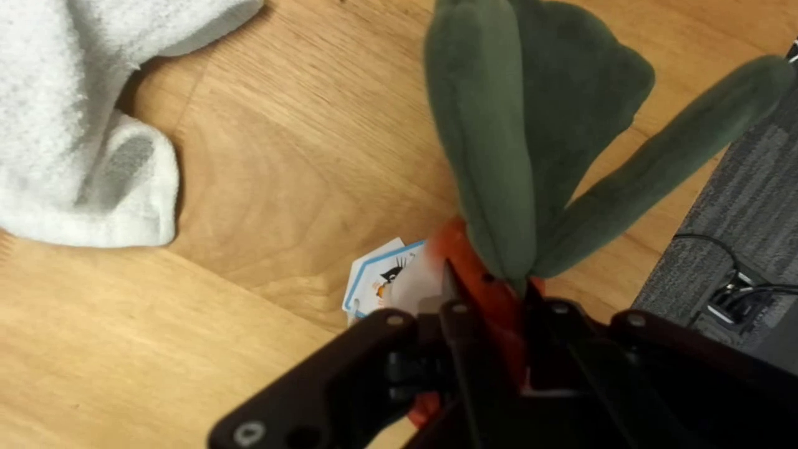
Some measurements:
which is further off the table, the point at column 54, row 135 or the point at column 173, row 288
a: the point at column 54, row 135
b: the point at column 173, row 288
a: the point at column 54, row 135
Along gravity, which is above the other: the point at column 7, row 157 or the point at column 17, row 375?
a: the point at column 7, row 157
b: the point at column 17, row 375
a: the point at column 7, row 157
